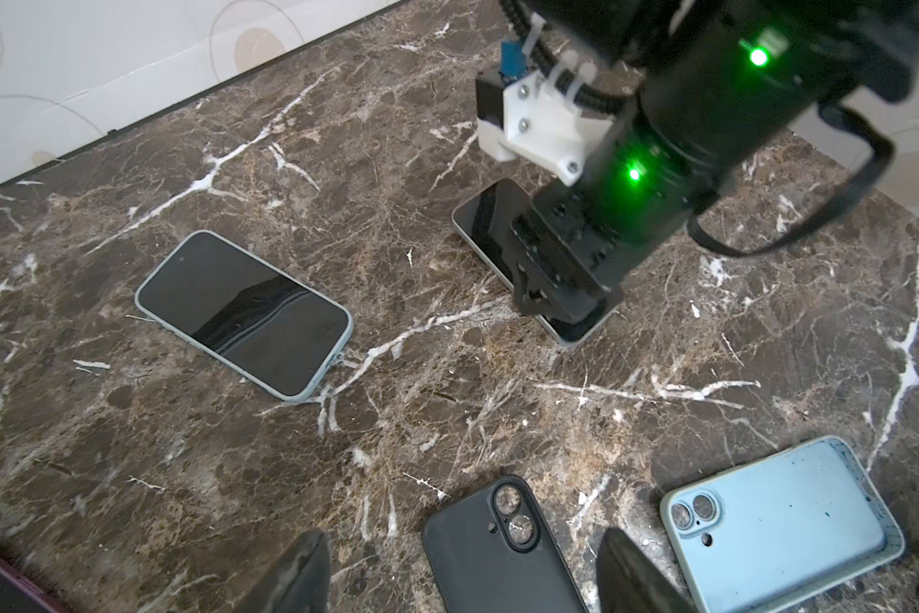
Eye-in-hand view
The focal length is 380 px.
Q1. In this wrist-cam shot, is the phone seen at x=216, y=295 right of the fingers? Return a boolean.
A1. false

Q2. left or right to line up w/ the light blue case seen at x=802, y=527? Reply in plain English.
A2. Right!

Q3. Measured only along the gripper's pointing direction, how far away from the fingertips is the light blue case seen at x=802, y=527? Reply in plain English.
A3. 10.7cm more.

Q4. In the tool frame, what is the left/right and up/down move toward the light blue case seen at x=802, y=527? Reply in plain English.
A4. Move the gripper 22.8cm right and 13.1cm down.

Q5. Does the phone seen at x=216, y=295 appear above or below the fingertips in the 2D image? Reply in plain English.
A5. In the 2D image, the phone seen at x=216, y=295 is above the fingertips.

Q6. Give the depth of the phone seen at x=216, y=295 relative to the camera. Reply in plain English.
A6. Approximately 28.2cm.

